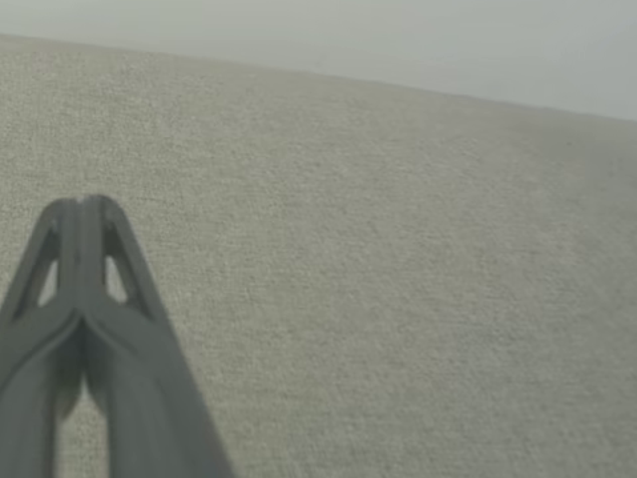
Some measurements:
If I'm looking through this camera, how far away is the point at (289, 410)? I need it in centimeters. Number only.
23.3
Give the depth of the point at (212, 341) relative to the camera. I need it in centimeters. Number only.
24.2
At what distance from the camera does the point at (524, 77) appear? I need it in centimeters. Number only.
77.9
Quick one: depth of the point at (298, 92)? I need it in centimeters. Number only.
43.6
How far does the camera sit from the point at (325, 11)? I need it in centimeters. Number only.
64.9
